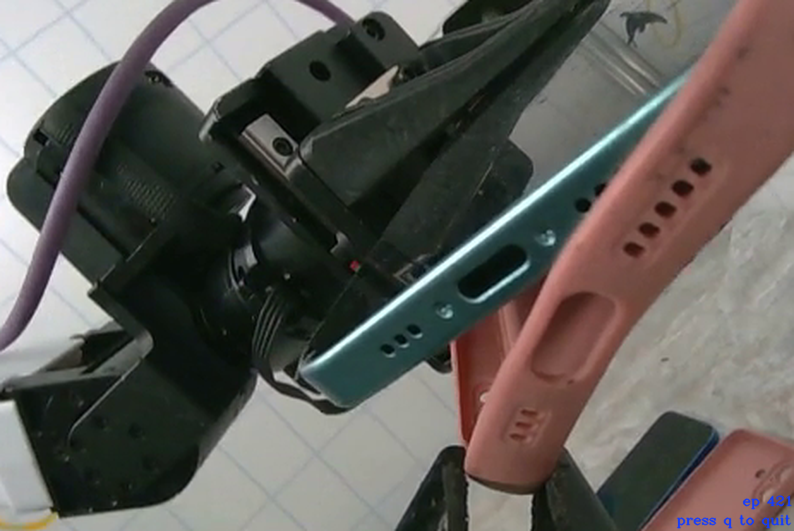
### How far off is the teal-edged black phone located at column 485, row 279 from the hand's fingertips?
about 1 in

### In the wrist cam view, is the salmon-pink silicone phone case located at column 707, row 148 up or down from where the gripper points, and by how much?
2 in up

